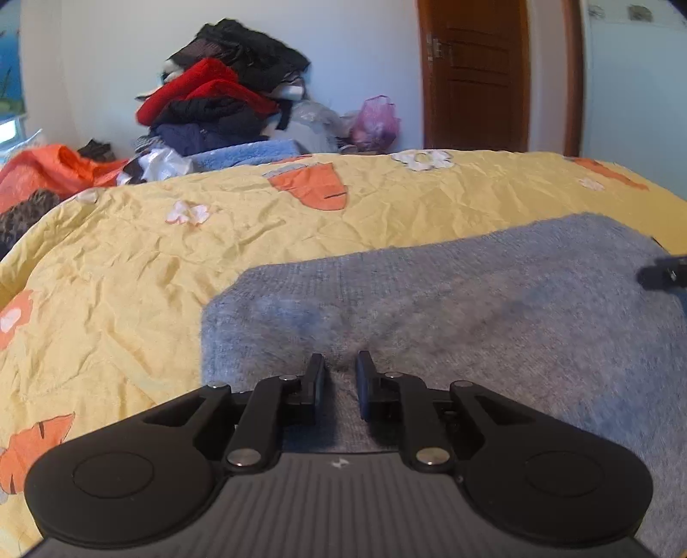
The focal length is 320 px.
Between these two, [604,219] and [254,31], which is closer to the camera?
[604,219]

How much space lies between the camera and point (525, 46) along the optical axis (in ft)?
5.16

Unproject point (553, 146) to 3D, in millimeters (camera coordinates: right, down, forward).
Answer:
(1561, -1012, 1792)

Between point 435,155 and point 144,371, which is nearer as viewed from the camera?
point 144,371

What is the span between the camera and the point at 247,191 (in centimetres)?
39.1

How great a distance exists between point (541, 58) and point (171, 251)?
265.5cm

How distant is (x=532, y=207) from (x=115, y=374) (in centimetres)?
41.3

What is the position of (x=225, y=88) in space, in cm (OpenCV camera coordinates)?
(-50.8, -88.4, 117.5)

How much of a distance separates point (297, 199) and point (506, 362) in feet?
0.94

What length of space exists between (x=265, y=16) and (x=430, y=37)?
1.07 meters

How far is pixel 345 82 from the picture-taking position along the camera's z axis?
1.79m

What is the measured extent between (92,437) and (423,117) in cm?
232.7

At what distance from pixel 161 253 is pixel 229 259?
7.9cm

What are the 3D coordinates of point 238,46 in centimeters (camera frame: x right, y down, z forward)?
(-50.3, -119.7, 121.6)

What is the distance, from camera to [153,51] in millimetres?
1474

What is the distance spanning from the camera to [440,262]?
20.3 cm

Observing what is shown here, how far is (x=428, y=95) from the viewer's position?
1822mm

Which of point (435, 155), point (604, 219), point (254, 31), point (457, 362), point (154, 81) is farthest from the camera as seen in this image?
point (154, 81)

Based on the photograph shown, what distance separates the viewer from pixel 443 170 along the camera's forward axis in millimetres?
407

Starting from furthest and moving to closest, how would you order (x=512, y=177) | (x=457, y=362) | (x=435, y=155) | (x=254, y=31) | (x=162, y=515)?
(x=254, y=31) → (x=435, y=155) → (x=512, y=177) → (x=457, y=362) → (x=162, y=515)

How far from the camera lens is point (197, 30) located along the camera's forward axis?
4.760 ft

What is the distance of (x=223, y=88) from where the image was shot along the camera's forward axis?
45.97 inches

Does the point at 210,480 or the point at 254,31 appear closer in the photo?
the point at 210,480
